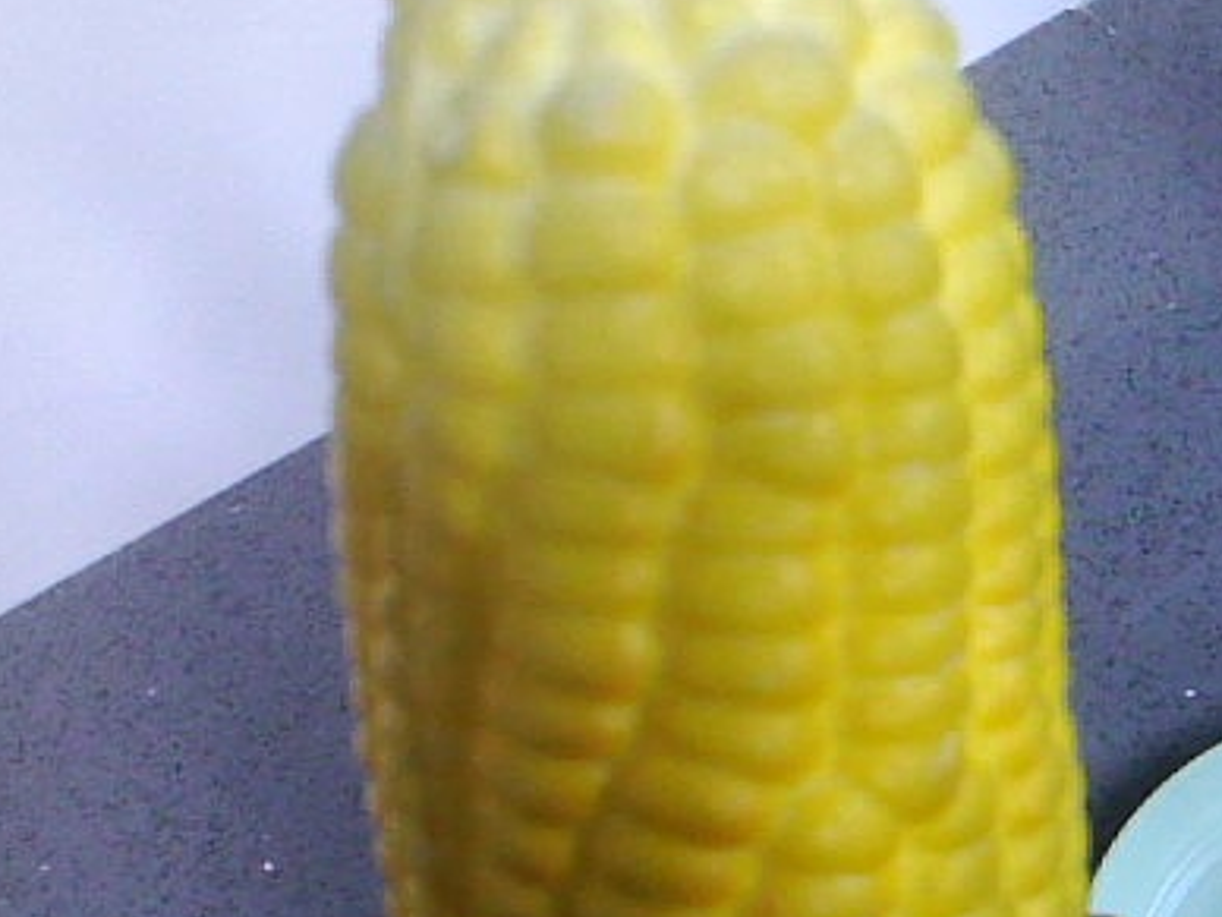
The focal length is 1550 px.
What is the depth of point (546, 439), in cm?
8.1
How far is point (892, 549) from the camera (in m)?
0.08
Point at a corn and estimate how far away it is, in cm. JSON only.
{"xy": [700, 508], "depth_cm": 8.1}
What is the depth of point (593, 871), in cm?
8.7
